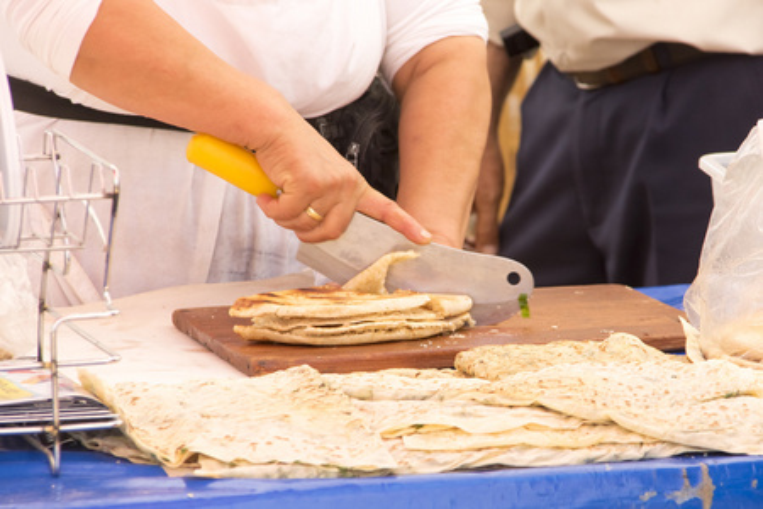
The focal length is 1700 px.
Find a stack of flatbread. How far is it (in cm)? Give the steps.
Pixel: (351, 313)
Opposite edges: (231, 314), (470, 306)
Size in the image = sqrt((470 - 231)^2 + (314 - 306)^2) = 239 px
Real size ≈ 20.3 cm
Distance = focal length * real size / size in the image = 1700 * 20.3 / 239 = 144.4 cm
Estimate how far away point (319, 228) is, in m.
1.50
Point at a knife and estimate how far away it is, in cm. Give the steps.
Pixel: (380, 240)
Opposite edges: (187, 155), (523, 307)
Size in the image = sqrt((523 - 187)^2 + (307 - 155)^2) = 369 px
Real size ≈ 33.0 cm
Distance = focal length * real size / size in the image = 1700 * 33.0 / 369 = 152.0 cm
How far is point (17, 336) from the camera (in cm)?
127.4
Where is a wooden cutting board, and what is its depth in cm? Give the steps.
Pixel: (443, 352)
Opposite edges: (183, 331), (677, 316)
Size in the image = sqrt((677 - 183)^2 + (331 - 316)^2) = 494 px
Real size ≈ 43.7 cm
Distance = focal length * real size / size in the image = 1700 * 43.7 / 494 = 150.4 cm
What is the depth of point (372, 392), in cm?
124.9
